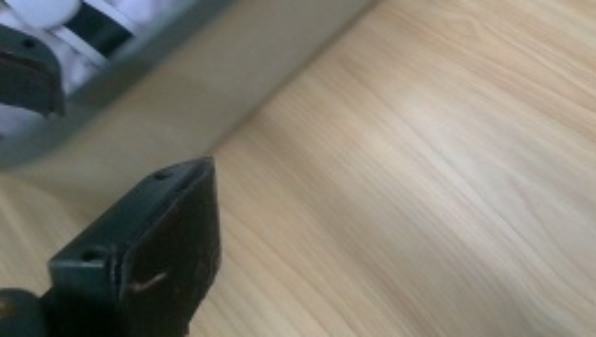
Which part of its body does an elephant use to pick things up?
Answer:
Its trunk.
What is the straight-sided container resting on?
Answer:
It is resting on a light surface that looks like wood.
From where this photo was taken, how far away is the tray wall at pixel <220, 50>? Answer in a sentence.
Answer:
The tray wall at pixel <220, 50> lies at roughly 23.8 centimetres from the camera.
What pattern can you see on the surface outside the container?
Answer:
It has fine streaks and curving lines of grain.
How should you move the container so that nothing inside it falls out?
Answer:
Keep it level and move slowly.
